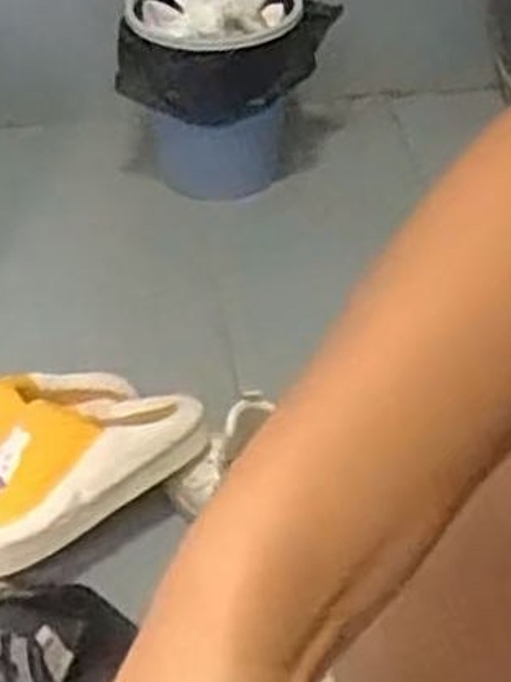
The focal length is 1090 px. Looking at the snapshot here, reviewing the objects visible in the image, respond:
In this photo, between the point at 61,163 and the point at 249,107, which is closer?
the point at 249,107

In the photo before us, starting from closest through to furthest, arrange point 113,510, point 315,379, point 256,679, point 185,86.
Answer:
point 256,679 → point 315,379 → point 113,510 → point 185,86

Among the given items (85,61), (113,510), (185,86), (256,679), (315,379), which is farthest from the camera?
(85,61)

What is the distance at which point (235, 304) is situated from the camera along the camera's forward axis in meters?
1.555

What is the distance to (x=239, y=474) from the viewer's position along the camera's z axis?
0.929 feet

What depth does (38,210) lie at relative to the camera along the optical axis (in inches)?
60.88

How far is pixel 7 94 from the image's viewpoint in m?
1.406

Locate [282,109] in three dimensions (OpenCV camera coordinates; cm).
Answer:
(3.4, -28.9, 134.1)

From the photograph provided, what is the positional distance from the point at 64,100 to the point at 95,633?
2.811ft

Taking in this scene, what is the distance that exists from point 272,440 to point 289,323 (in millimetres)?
1315

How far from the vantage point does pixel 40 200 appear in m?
1.539

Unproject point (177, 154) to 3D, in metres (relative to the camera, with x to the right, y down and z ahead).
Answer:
(-0.097, -0.232, 1.346)

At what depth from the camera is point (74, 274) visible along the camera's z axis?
4.561 feet

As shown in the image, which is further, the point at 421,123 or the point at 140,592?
the point at 421,123

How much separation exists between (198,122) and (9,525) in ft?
1.935

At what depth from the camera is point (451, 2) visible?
149.7 centimetres

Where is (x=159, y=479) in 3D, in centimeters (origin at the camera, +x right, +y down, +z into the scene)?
(-8.2, 11.6, 94.9)

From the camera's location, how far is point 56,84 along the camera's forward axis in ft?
4.764

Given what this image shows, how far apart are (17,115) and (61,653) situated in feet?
2.748

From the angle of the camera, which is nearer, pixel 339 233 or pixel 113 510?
pixel 113 510

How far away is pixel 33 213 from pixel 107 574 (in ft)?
2.336

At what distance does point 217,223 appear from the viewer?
144.1 centimetres

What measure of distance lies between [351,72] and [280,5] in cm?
15.4
